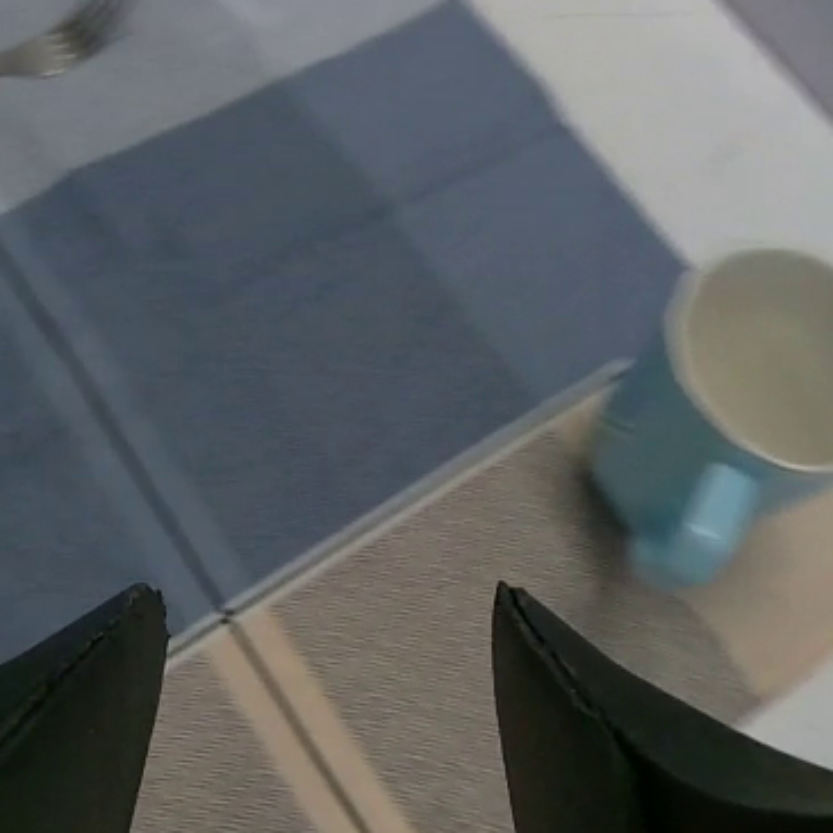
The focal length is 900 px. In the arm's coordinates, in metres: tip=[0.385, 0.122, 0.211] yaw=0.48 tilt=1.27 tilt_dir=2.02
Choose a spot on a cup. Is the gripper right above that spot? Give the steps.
Cup: at (770, 383)
Where the gripper would land: (283, 747)
Error right in the picture ≈ 0.153 m
Error up in the picture ≈ 0.109 m
Picture right, in the arm's axes = (cos(yaw), sin(yaw)) = (cos(0.48), sin(0.48)) = (0.887, 0.462)
Picture up, in the arm's axes = (-sin(yaw), cos(yaw)) = (-0.462, 0.887)
Move = error right × picture right + error up × picture up = 0.153 × (0.887, 0.462) + 0.109 × (-0.462, 0.887) = (0.085, 0.167) m
New position = tip + move = (0.385, 0.122) + (0.085, 0.167) = (0.470, 0.289) m
Distance to move = √(0.085² + 0.167²) = 0.187 m
Lined up (within 0.02 m)? 0.187 ≥ 0.02, so no
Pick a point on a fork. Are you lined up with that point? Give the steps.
Fork: at (87, 28)
Where the gripper would land: (283, 747)
Error right in the picture ≈ -0.109 m
Error up in the picture ≈ 0.333 m
Picture right, in the arm's axes = (cos(yaw), sin(yaw)) = (cos(0.48), sin(0.48)) = (0.887, 0.462)
Picture up, in the arm's axes = (-sin(yaw), cos(yaw)) = (-0.462, 0.887)
Move = error right × picture right + error up × picture up = -0.109 × (0.887, 0.462) + 0.333 × (-0.462, 0.887) = (-0.251, 0.245) m
New position = tip + move = (0.385, 0.122) + (-0.251, 0.245) = (0.134, 0.367) m
Distance to move = √((-0.251)² + 0.245²) = 0.351 m
Lined up (within 0.02 m)? 0.351 ≥ 0.02, so no
